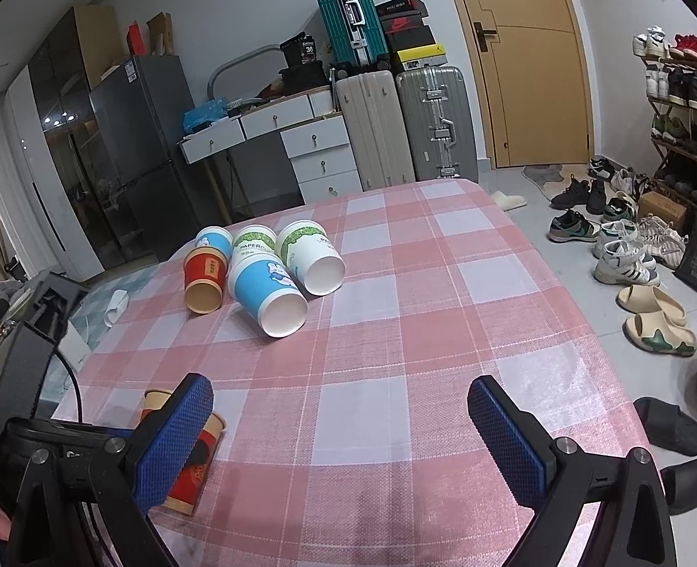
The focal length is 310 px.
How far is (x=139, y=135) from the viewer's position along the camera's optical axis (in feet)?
4.827

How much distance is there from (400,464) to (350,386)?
0.269 feet

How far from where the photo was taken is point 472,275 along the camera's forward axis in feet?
1.074

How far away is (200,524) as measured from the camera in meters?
0.159

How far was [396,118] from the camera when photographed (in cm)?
142.4

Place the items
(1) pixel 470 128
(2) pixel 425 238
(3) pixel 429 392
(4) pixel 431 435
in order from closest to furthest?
1. (4) pixel 431 435
2. (3) pixel 429 392
3. (2) pixel 425 238
4. (1) pixel 470 128

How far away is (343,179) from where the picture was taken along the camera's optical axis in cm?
166.2

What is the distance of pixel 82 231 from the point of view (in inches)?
75.73

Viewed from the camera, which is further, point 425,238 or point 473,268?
point 425,238

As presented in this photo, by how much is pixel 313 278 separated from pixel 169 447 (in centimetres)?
28.1

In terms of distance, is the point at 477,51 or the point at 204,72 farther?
the point at 204,72

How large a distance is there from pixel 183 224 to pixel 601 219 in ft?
7.850

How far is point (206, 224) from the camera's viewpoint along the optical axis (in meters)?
1.894

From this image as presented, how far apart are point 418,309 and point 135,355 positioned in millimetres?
385

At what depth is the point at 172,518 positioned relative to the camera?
6.43 inches

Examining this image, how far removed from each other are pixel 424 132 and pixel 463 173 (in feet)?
1.004

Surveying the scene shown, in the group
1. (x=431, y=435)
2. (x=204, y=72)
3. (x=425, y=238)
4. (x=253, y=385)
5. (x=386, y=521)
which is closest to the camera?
(x=386, y=521)

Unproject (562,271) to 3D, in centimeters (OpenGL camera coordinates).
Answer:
(78.7, 4.8, -95.3)

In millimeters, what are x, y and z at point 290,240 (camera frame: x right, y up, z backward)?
(-70, 53, -373)

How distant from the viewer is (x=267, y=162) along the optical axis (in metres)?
2.003

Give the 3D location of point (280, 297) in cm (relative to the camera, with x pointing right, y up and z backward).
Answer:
(-6.5, -1.4, -29.6)

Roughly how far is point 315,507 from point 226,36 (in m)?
2.401

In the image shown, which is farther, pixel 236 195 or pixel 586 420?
pixel 236 195
